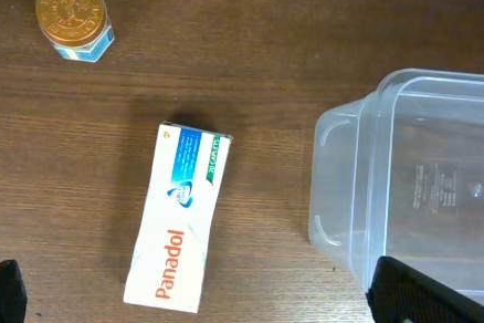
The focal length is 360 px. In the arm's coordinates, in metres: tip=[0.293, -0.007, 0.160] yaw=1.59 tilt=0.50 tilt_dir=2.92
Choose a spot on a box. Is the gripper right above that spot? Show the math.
Box: pixel (167, 272)
Where the gripper would land: (171, 209)
Offset right in the image ~ -0.002 m
Offset up in the image ~ -0.042 m
Image right, in the arm's axes = (cos(yaw), sin(yaw)) = (cos(1.59), sin(1.59)) = (-0.019, 1.000)
Image up, in the arm's axes = (-sin(yaw), cos(yaw)) = (-1.000, -0.019)
Move = offset right * image right + offset up * image up = -0.002 * (-0.019, 1.000) + (-0.042) * (-1.000, -0.019) = (0.042, -0.001) m
New position = tip + move = (0.293, -0.007) + (0.042, -0.001) = (0.335, -0.008) m
Distance to move = sqrt(0.042**2 + (-0.001)**2) = 0.042 m
Lined up (within 0.02 m)? 0.042 >= 0.02, so no
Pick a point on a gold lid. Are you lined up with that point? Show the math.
Gold lid: pixel (71, 10)
Where the gripper would land: (171, 209)
Offset right in the image ~ -0.062 m
Offset up in the image ~ 0.118 m
Image right, in the arm's axes = (cos(yaw), sin(yaw)) = (cos(1.59), sin(1.59)) = (-0.019, 1.000)
Image up, in the arm's axes = (-sin(yaw), cos(yaw)) = (-1.000, -0.019)
Move = offset right * image right + offset up * image up = -0.062 * (-0.019, 1.000) + 0.118 * (-1.000, -0.019) = (-0.117, -0.064) m
New position = tip + move = (0.293, -0.007) + (-0.117, -0.064) = (0.176, -0.071) m
Distance to move = sqrt((-0.117)**2 + (-0.064)**2) = 0.133 m
Lined up (within 0.02 m)? 0.133 >= 0.02, so no
